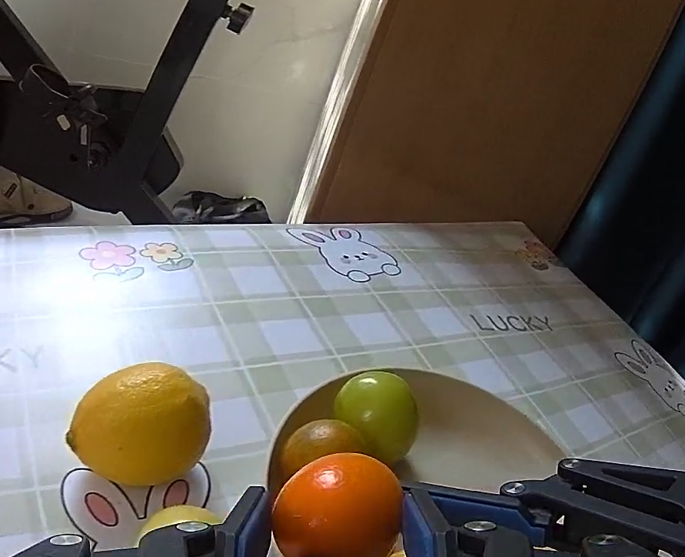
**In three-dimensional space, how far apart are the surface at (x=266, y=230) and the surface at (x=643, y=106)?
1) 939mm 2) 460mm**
2

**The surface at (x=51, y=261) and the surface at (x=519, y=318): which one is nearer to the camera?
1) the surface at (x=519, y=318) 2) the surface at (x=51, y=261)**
2

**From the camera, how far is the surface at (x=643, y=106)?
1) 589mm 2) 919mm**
1

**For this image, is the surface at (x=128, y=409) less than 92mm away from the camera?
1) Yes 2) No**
2

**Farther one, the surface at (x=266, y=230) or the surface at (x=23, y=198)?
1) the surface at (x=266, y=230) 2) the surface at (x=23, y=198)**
2

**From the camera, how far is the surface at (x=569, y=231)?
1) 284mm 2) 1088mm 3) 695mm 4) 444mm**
3

